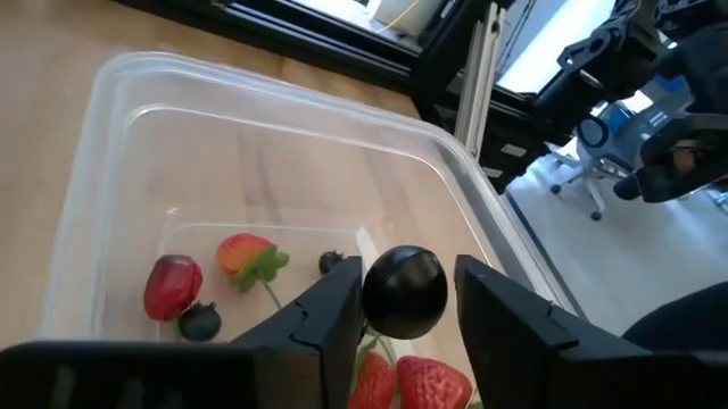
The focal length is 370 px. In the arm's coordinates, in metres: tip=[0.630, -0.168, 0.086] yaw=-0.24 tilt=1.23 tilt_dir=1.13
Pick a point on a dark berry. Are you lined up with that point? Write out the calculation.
Dark berry: at (405, 292)
Spot straight below the gripper: (302, 372)
Error right in the picture ≈ -0.002 m
Error up in the picture ≈ -0.010 m (as if seen from straight overhead; perspective puts the point's pixel above the landing spot)
Picture right, in the arm's axes = (cos(yaw), sin(yaw)) = (cos(-0.24), sin(-0.24)) = (0.971, -0.238)
Picture up, in the arm's axes = (-sin(yaw), cos(yaw)) = (0.238, 0.971)
Move = error right × picture right + error up × picture up = -0.002 × (0.971, -0.238) + (-0.010) × (0.238, 0.971) = (-0.004, -0.009) m
New position = tip + move = (0.630, -0.168) + (-0.004, -0.009) = (0.626, -0.177) m
Distance to move = √((-0.004)² + (-0.009)²) = 0.010 m
Lined up (within 0.02 m)? 0.010 < 0.02, so yes
